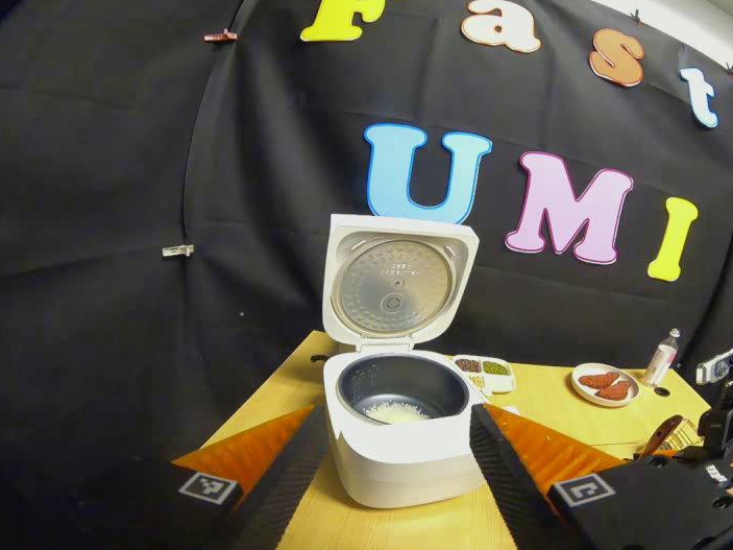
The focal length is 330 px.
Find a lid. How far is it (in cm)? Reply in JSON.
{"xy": [400, 259], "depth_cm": 50.6}
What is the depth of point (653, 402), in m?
0.613
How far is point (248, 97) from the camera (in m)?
0.765
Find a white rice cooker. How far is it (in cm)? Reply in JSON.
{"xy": [400, 397], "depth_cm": 55.2}
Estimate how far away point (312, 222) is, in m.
0.864
